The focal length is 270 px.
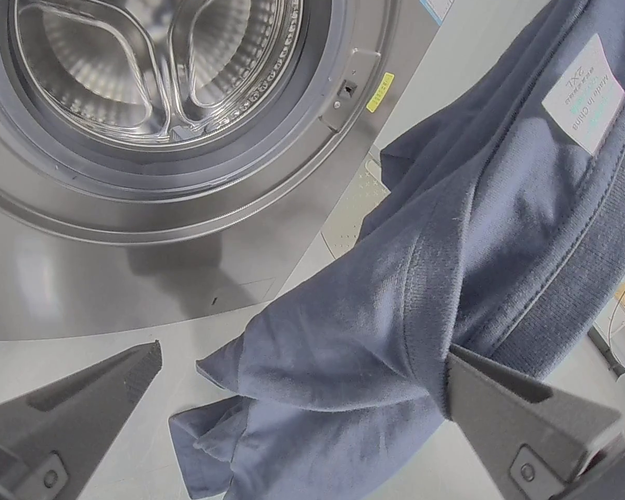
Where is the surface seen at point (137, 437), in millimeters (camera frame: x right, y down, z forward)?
(-239, 281, 305)

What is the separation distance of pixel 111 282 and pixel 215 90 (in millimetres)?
401

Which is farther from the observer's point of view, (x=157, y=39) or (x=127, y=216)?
(x=157, y=39)

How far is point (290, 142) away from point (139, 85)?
0.325 metres

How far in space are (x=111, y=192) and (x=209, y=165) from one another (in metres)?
0.105

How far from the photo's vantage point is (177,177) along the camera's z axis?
0.249 meters

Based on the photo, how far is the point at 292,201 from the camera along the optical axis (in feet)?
1.228

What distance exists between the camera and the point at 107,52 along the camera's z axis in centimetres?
28.5

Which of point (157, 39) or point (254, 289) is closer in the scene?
point (157, 39)

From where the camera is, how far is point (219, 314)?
52.3 centimetres

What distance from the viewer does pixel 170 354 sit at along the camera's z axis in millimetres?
418

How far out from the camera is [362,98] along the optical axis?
0.297 m

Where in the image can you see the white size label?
(597, 94)

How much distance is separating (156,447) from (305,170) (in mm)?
449

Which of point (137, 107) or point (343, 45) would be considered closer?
point (343, 45)

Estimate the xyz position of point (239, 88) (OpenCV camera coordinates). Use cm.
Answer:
(-14.1, -32.0, 46.3)

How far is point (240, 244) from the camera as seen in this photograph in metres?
0.381

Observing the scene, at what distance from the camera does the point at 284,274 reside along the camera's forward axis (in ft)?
1.765
